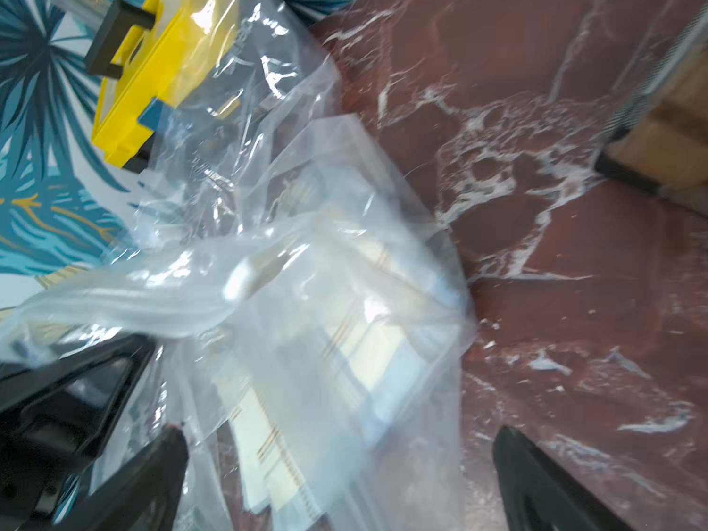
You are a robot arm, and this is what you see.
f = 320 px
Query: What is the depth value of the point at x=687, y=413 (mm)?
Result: That's 200 millimetres.
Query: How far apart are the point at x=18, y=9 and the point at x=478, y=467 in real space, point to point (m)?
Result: It comes to 0.867 metres.
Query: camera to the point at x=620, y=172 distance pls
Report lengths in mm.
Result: 227 millimetres.
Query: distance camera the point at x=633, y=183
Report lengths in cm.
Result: I'd say 23.0 centimetres.
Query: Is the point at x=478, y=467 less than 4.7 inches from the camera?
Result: no
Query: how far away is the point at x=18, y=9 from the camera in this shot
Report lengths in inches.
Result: It's about 18.9 inches away.
